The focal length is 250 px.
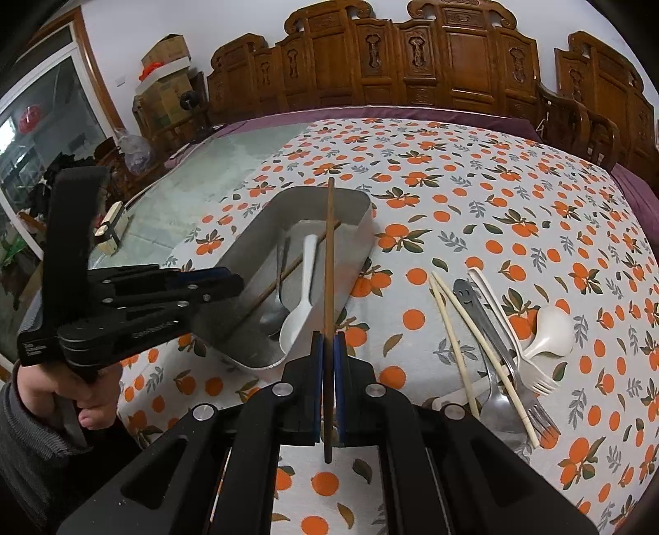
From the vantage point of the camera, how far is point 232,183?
1.595 feet

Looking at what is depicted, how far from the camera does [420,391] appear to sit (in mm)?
175

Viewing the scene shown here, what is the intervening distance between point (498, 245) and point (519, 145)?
0.371 meters

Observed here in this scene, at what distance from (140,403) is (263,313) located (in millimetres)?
193

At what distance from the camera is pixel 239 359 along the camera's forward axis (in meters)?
0.226

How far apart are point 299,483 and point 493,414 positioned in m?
0.159

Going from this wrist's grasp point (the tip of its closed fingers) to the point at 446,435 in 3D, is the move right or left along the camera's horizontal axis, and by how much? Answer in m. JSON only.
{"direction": "right", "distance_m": 0.033}

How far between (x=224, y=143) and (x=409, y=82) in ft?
2.900

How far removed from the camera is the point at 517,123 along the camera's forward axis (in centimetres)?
70.4

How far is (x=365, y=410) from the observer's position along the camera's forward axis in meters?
0.073

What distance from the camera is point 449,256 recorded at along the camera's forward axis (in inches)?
9.79

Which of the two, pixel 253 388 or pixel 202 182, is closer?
pixel 253 388

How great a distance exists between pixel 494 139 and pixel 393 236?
0.408m

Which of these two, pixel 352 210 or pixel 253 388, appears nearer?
pixel 253 388

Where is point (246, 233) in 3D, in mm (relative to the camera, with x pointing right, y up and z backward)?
(-89, 49, -266)

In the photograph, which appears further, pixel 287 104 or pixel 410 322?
pixel 287 104

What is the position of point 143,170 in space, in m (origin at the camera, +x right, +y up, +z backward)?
(-1.316, 0.765, -1.341)

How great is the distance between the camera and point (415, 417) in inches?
2.52

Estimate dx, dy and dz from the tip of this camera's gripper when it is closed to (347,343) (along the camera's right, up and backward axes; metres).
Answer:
(0.015, -0.021, -0.087)

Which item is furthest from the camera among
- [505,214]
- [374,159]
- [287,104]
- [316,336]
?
[287,104]

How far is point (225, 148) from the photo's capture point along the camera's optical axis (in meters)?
0.697

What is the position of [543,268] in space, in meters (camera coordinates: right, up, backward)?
(0.242, 0.011, -0.208)

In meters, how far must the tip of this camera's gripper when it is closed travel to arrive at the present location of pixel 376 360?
0.088

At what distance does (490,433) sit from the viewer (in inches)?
2.05

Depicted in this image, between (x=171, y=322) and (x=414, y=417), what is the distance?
12.4cm

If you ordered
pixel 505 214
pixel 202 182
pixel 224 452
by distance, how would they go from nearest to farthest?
pixel 224 452
pixel 505 214
pixel 202 182

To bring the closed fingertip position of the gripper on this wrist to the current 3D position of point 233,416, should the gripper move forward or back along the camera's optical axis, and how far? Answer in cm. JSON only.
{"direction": "back", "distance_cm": 5.9}
